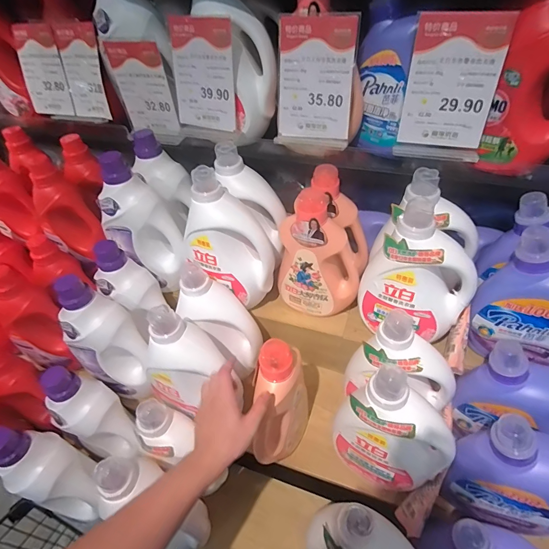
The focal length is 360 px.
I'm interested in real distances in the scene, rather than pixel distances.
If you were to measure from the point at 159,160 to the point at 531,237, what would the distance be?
76.6 centimetres

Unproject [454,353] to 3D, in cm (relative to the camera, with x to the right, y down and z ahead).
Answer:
(33.8, 14.8, 67.3)

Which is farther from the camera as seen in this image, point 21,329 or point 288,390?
point 21,329

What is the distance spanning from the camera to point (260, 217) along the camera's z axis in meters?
0.856

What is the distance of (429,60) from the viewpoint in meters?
0.621

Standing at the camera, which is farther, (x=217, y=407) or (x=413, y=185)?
(x=413, y=185)

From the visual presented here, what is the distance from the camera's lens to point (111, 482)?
23.14 inches

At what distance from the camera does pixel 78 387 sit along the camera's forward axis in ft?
2.418

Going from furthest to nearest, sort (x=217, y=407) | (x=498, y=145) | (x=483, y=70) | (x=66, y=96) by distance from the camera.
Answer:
(x=66, y=96) → (x=498, y=145) → (x=483, y=70) → (x=217, y=407)

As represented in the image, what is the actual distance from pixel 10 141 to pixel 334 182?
0.882 metres

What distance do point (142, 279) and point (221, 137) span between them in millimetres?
369

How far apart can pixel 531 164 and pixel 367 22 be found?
0.407 m

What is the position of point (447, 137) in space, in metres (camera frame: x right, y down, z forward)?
(0.324, -0.256, 0.671)

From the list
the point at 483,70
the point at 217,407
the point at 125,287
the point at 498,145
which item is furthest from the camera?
the point at 125,287

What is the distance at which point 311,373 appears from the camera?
93.2 cm

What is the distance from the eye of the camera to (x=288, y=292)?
0.841 meters

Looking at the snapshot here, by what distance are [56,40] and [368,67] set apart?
2.496 feet

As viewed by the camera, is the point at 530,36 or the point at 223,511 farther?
the point at 223,511

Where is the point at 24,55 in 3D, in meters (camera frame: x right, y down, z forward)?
(-0.648, -0.567, 0.929)

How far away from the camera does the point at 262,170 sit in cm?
104.7

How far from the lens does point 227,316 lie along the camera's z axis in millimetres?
788

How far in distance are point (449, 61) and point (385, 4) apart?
0.157 meters

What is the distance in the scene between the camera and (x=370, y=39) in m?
0.672
